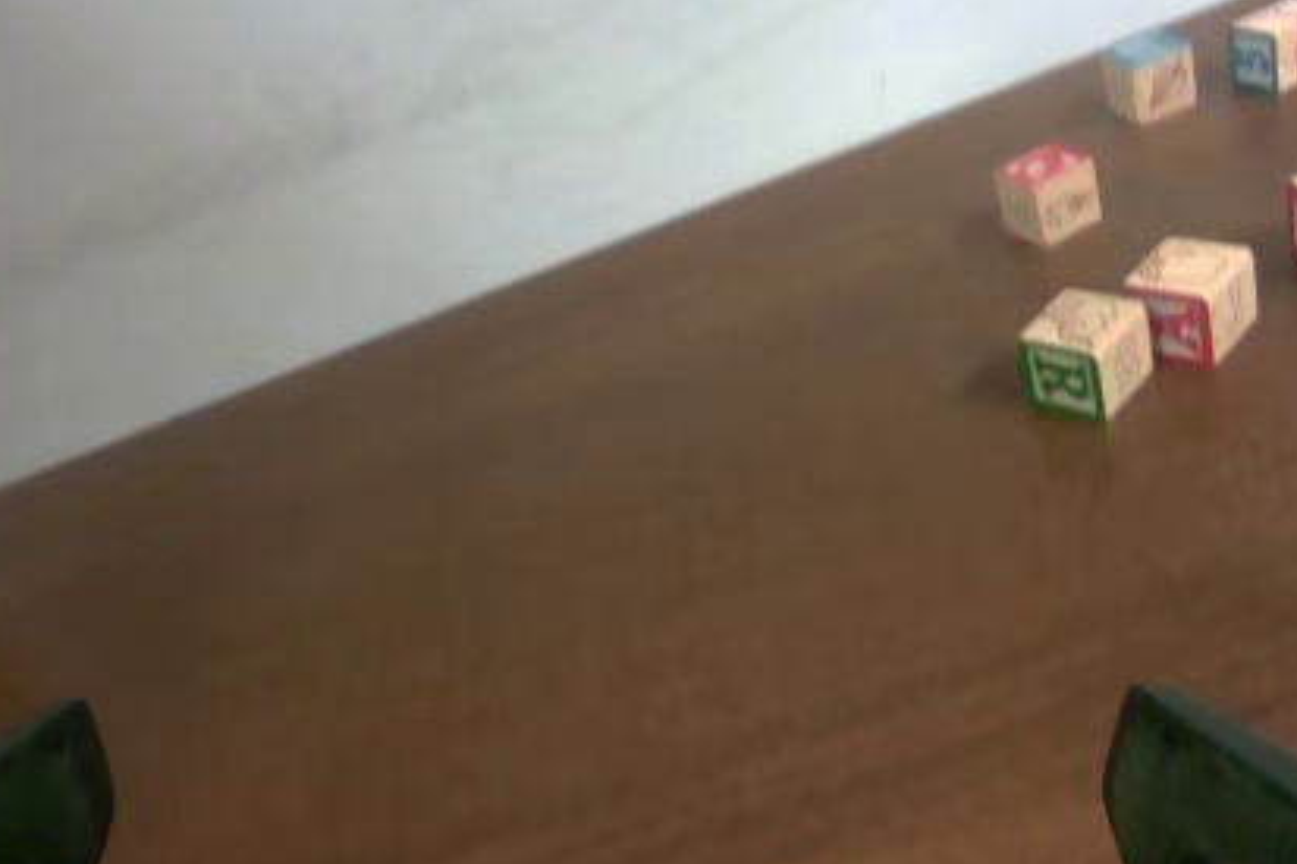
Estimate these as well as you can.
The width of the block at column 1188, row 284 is 4 cm.
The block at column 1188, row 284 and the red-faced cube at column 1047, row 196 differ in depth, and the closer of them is the block.
